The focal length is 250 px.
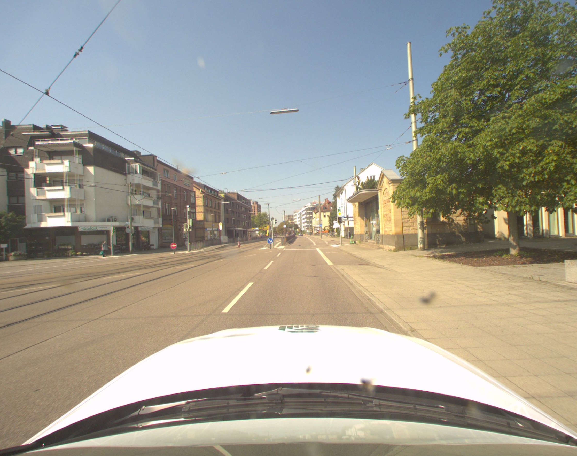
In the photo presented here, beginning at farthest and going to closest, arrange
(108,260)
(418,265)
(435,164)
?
(108,260), (418,265), (435,164)

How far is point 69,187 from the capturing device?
2726 cm

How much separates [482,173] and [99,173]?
3603cm

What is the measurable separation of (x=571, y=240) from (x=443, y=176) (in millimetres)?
12793

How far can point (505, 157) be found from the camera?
708 cm

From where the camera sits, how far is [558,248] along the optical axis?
453 inches

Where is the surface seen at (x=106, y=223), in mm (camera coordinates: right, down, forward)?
(-20610, -481, 29134)

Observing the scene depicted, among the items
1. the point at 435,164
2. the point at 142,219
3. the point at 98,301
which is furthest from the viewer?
the point at 142,219

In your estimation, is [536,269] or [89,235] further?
[89,235]

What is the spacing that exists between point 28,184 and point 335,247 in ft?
115

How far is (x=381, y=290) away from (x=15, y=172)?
4149 centimetres

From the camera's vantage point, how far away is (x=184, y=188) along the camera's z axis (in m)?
51.2

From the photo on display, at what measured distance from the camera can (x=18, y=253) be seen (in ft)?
81.5

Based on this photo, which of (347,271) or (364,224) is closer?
(347,271)

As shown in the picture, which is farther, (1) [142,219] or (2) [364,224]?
(1) [142,219]

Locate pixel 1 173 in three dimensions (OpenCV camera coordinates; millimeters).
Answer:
(-31942, -5982, 29008)

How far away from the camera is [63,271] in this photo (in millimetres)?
14602

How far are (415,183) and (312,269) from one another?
19.8 feet

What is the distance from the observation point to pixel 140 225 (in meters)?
34.0

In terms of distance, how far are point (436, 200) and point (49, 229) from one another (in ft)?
124

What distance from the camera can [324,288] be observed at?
6.92 meters

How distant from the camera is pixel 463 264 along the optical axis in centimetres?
934

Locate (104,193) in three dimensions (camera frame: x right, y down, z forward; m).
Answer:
(-21.78, -3.99, 30.46)
